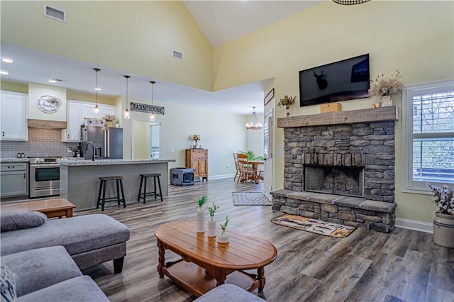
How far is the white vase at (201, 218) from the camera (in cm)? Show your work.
Edges: (200, 206), (200, 233)
Physical size ~ 26.2 cm
Apparent size = 233 - 206 = 27 px
Focal length ~ 240 px
Distance from the camera = focal length * physical size / apparent size = 240 * 26.2 / 27 = 232.9 cm
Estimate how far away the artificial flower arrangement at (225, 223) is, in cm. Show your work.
Edges: (227, 214), (221, 232)
Physical size ~ 16.9 cm
Apparent size = sqrt((227 - 221)**2 + (232 - 214)**2) = 19 px
Distance from the camera = focal length * physical size / apparent size = 240 * 16.9 / 19 = 213.5 cm
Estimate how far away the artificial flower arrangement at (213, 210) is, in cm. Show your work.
Edges: (216, 205), (210, 218)
Physical size ~ 13.7 cm
Apparent size = sqrt((216 - 210)**2 + (218 - 205)**2) = 14 px
Distance from the camera = focal length * physical size / apparent size = 240 * 13.7 / 14 = 234.9 cm
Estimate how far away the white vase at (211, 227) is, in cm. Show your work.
Edges: (211, 217), (211, 237)
Physical size ~ 18.4 cm
Apparent size = 237 - 217 = 20 px
Distance from the camera = focal length * physical size / apparent size = 240 * 18.4 / 20 = 220.8 cm
